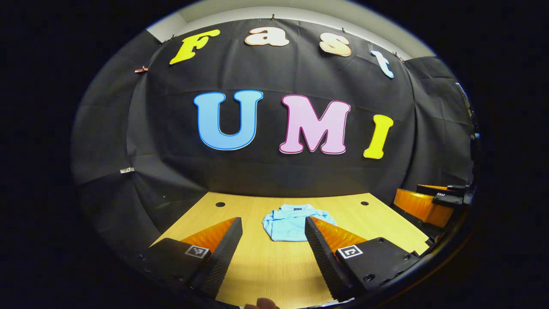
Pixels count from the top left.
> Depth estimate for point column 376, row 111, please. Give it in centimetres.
60.5 cm
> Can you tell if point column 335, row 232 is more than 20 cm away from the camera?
no
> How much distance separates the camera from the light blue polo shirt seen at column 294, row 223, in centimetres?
52.5 cm
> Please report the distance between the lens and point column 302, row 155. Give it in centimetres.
66.1 cm
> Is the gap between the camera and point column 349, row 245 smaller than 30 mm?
no
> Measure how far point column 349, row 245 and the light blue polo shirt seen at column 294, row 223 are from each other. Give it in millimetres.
518 mm
